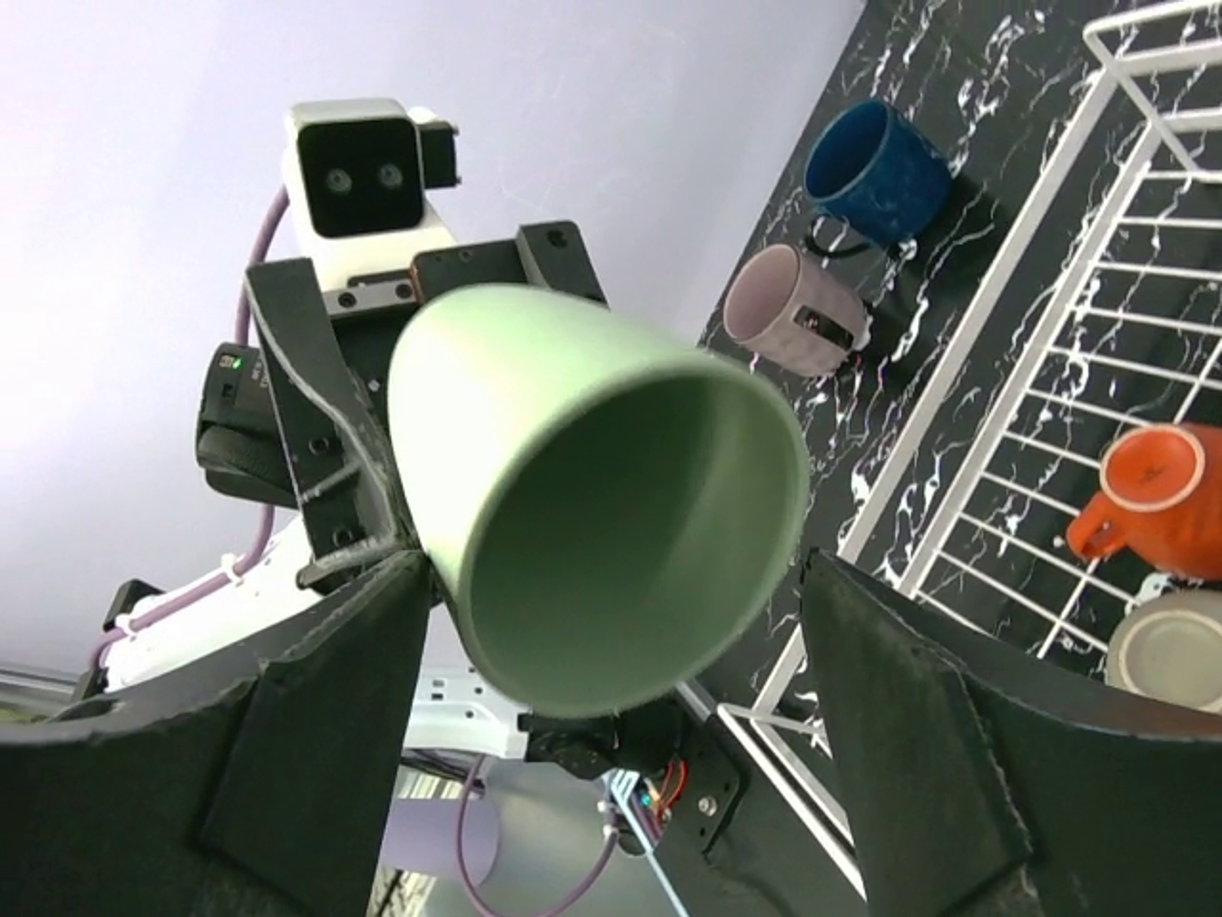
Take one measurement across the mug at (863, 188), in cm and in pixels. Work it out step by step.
True size: about 11.2 cm
Edges: (817, 142), (913, 238)
Size in the image = sqrt((913 - 817)^2 + (238 - 142)^2) = 136 px
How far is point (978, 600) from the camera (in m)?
0.451
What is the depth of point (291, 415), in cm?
23.3
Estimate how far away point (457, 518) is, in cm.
12.2
